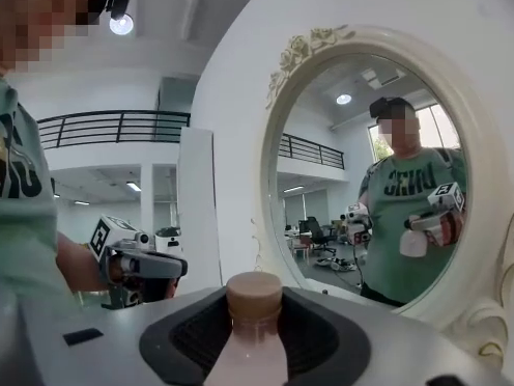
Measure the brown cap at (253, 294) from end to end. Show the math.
Physical span ≈ 2.6 cm
Edges: (253, 272), (253, 320)
Span in the image = 320 - 272 = 48 px
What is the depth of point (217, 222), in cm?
120.6
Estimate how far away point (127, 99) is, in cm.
290.4
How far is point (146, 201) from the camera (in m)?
2.78
